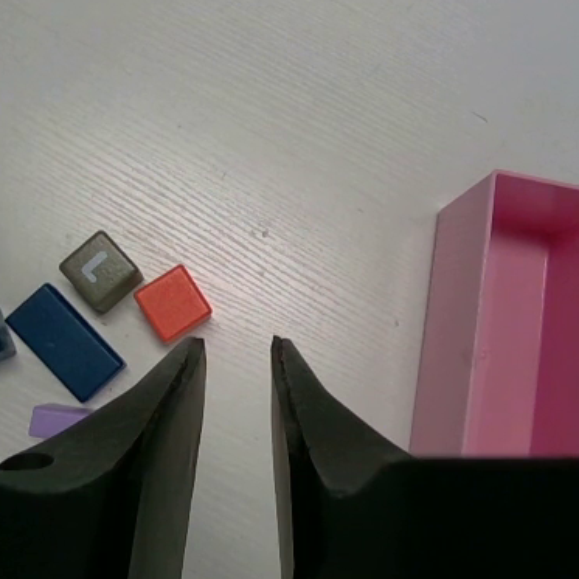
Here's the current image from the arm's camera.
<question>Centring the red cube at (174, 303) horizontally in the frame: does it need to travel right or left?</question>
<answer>right</answer>
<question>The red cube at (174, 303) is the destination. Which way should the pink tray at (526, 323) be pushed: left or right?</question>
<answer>left</answer>
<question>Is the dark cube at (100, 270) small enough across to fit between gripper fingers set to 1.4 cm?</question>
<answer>no</answer>
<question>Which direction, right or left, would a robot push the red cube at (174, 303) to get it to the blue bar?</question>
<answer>left</answer>
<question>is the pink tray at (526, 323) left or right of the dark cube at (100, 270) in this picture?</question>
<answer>right</answer>
